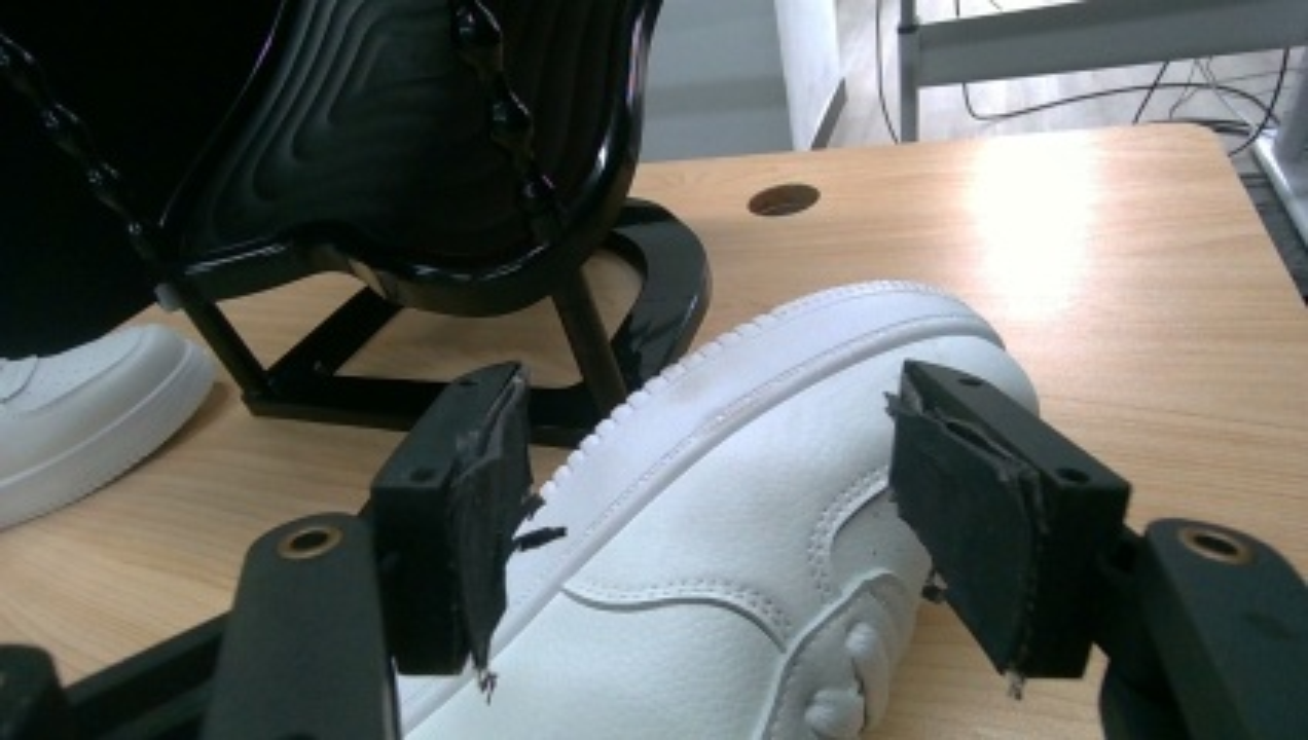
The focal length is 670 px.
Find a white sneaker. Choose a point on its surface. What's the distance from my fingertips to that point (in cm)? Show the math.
Where the fingertips would meet: pixel (705, 408), depth ≈ 11.2 cm
White sneaker: pixel (711, 615), depth ≈ 12.9 cm
Forward = object depth − fingertip depth = 12.9 − 11.2 = 1.7 cm
Right of the fingertips ≈ 0.2 cm
Down from the fingertips ≈ 4.1 cm
Distance = √(forward² + right² + down²) = √(1.7² + 0.2² + 4.1²) = 4.4 cm
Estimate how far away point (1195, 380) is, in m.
0.261
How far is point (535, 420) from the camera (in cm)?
32.8
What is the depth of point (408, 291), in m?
0.270
